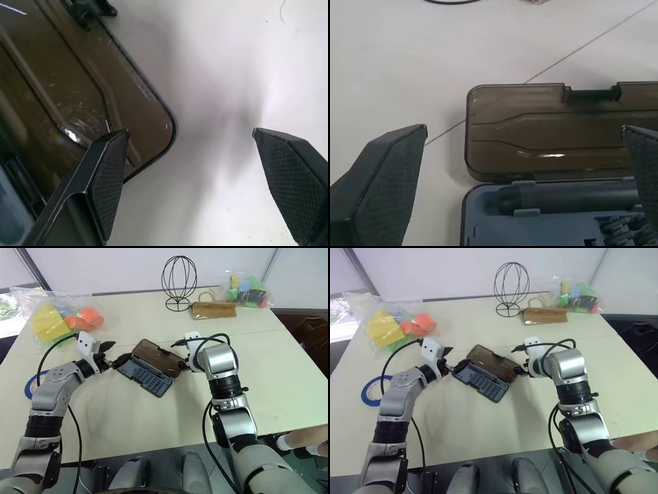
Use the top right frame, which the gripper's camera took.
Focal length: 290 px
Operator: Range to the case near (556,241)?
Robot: ~15.8 cm
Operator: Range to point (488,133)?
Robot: ~21.7 cm
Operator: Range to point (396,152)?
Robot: ~7.6 cm
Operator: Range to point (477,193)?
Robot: ~17.8 cm
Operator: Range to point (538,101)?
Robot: ~23.6 cm
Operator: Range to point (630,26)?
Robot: ~37.8 cm
